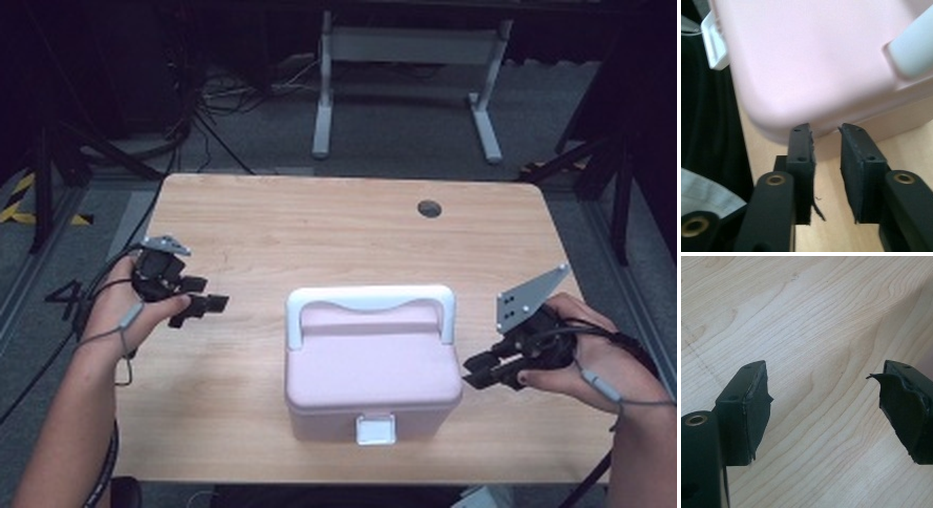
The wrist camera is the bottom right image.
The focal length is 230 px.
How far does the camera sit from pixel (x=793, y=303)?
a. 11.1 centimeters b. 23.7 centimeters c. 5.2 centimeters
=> b.
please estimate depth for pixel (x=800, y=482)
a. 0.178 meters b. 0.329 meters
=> a.
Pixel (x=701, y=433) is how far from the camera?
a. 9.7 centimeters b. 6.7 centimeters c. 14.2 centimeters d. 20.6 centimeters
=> b.
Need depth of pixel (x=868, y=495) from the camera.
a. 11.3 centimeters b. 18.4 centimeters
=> b.
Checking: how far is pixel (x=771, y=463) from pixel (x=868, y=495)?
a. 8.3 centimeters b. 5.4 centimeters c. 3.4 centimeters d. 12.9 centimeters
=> a.
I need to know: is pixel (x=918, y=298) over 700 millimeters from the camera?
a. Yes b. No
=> b.
